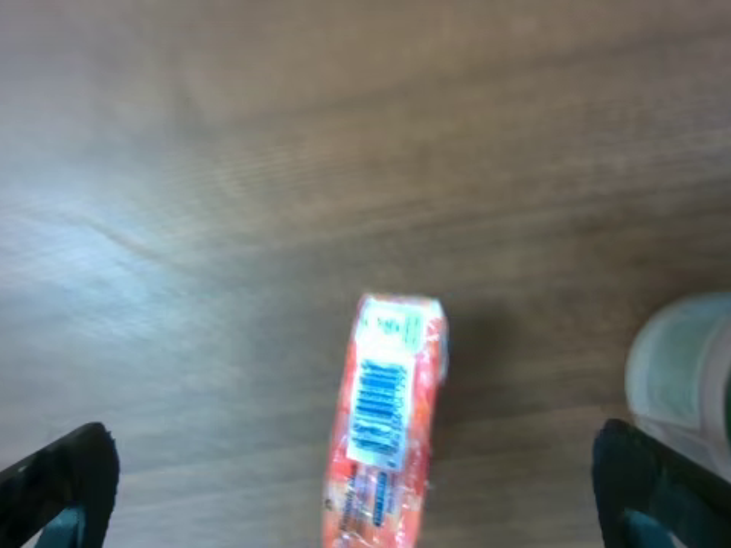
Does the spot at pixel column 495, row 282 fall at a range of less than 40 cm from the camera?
yes
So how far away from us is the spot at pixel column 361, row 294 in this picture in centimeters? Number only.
19.3
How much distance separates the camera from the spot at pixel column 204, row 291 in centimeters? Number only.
19.8
